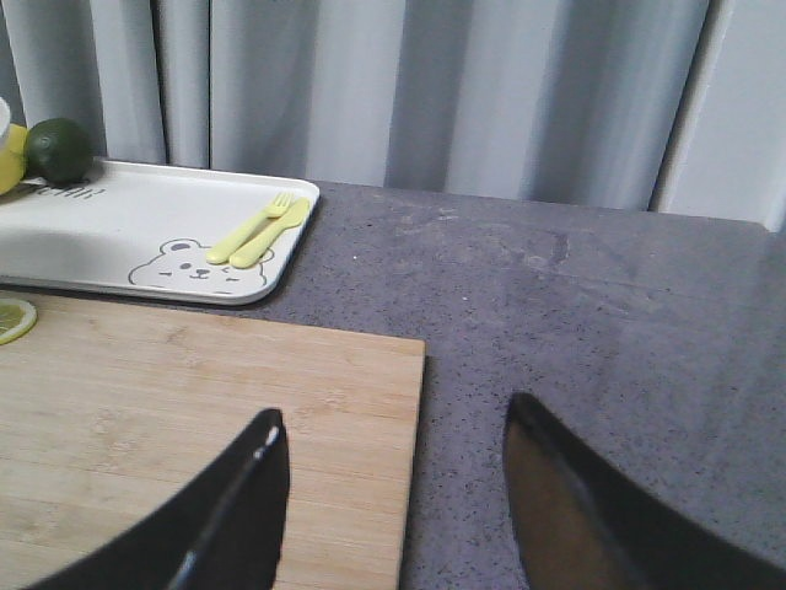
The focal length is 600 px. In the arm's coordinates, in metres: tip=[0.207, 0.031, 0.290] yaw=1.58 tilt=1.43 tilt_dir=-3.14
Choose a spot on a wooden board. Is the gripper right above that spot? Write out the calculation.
Wooden board: at (124, 398)
Spot straight below the gripper: below the picture
Offset right in the picture: about -0.157 m
Offset up in the picture: about 0.197 m
Picture right, in the arm's axes = (cos(yaw), sin(yaw)) = (cos(1.58), sin(1.58)) = (-0.009, 1.000)
Picture up, in the arm's axes = (-sin(yaw), cos(yaw)) = (-1.000, -0.009)
Move = offset right * picture right + offset up * picture up = -0.157 * (-0.009, 1.000) + 0.197 * (-1.000, -0.009) = (-0.196, -0.159) m
Goal = tip + move = (0.207, 0.031) + (-0.196, -0.159) = (0.011, -0.128) m
Length of the move = sqrt((-0.196)^2 + (-0.159)^2) = 0.252 m
Lined up (within 0.02 m)? 0.252 >= 0.02, so no
